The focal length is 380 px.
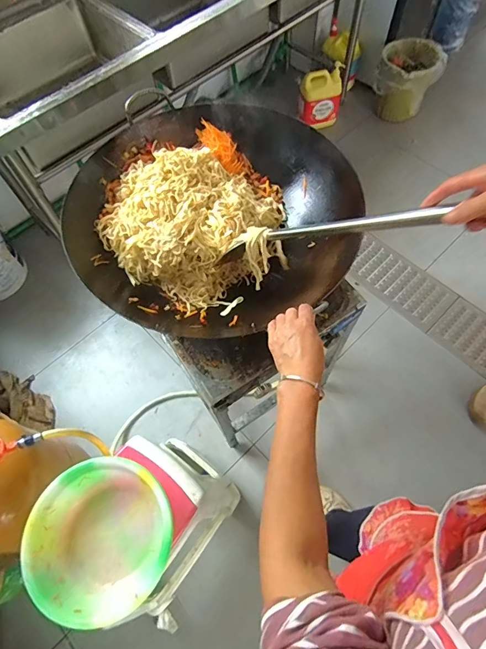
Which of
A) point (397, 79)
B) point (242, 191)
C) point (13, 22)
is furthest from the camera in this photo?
point (397, 79)

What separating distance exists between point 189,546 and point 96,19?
1767mm

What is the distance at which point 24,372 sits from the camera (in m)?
1.554

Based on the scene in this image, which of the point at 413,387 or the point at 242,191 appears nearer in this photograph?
the point at 242,191

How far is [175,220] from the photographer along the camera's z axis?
78.2 cm

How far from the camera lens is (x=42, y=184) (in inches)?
50.01

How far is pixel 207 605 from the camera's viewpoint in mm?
1194

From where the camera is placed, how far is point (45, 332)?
1651 millimetres

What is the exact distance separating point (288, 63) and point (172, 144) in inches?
69.06

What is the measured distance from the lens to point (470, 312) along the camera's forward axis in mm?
1585

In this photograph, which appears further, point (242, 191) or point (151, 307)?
point (242, 191)

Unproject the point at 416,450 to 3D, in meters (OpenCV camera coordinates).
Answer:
(0.639, 0.464, 1.405)

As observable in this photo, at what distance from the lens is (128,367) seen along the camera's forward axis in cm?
155.0

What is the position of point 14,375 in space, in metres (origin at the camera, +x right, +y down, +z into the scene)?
(-0.926, 0.207, 1.549)

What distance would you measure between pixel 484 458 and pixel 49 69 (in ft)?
6.967

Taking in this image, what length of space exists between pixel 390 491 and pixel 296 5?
1902 mm

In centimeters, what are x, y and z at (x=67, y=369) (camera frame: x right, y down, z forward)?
(-71.5, 18.1, 155.3)

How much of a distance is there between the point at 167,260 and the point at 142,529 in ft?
1.966

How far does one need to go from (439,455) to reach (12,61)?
2.081 m

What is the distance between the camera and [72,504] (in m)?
0.846

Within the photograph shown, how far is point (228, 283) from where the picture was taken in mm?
886

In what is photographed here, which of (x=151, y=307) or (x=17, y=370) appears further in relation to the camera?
(x=17, y=370)

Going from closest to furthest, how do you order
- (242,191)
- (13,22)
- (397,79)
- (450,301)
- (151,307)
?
(151,307)
(242,191)
(13,22)
(450,301)
(397,79)
